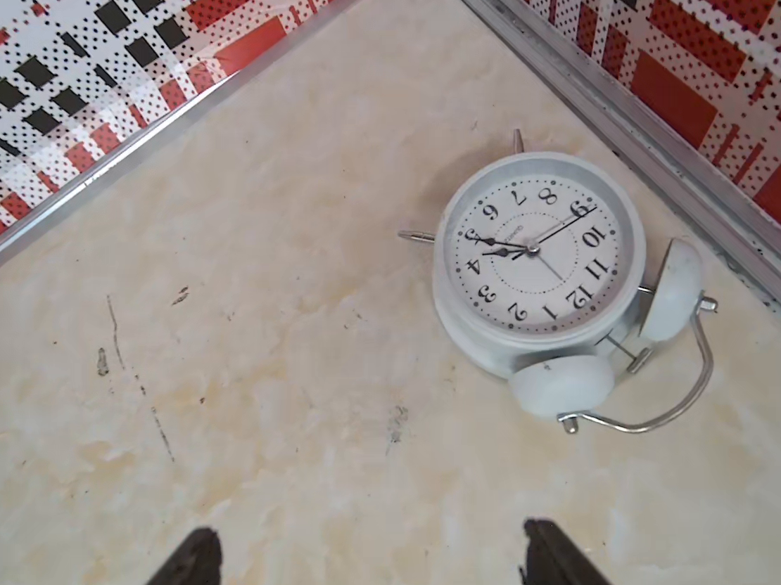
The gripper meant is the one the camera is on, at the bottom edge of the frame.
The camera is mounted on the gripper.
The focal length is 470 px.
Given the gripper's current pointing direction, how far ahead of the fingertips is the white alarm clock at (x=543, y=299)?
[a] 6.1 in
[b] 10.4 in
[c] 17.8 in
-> a
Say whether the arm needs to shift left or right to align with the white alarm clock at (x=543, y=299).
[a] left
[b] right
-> b
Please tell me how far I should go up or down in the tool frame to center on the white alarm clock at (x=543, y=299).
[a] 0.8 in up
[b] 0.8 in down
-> b
